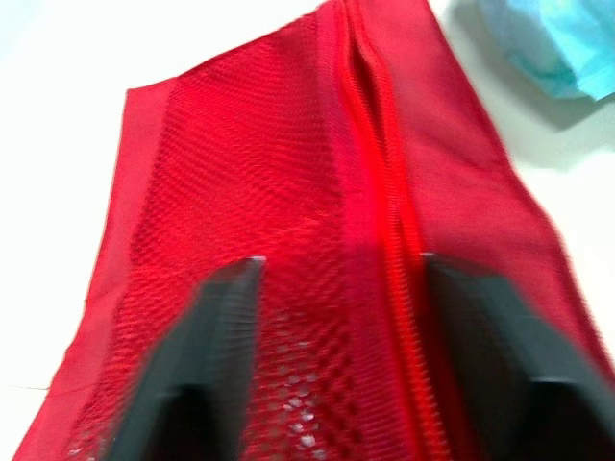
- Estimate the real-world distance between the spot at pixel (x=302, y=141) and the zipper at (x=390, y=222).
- 1.9 inches.
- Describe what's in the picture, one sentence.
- A red mesh fabric pouch with a red zipper lies on a white surface between two blurry dark gripper fingers, with part of a light blue crinkled item at the top right.
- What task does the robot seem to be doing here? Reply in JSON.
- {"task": "working on a red mesh pouch with a zipper, possibly to open, close or pick it up"}
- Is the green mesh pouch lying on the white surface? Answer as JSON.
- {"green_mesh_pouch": false, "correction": "the mesh pouch on the white surface is red, not green"}
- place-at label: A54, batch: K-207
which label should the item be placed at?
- It should be placed at A54.
